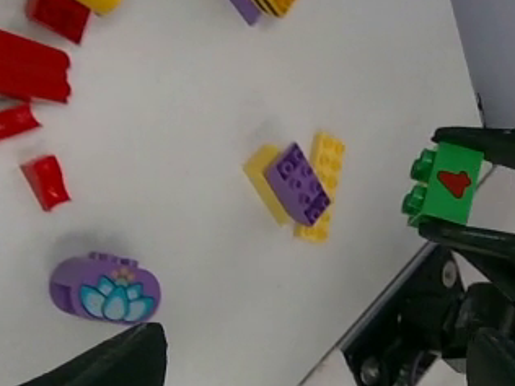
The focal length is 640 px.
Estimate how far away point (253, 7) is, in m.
0.485
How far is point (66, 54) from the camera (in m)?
0.372
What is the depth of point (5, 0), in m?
0.365
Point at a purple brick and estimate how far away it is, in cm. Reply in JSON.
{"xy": [294, 181], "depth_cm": 49.3}
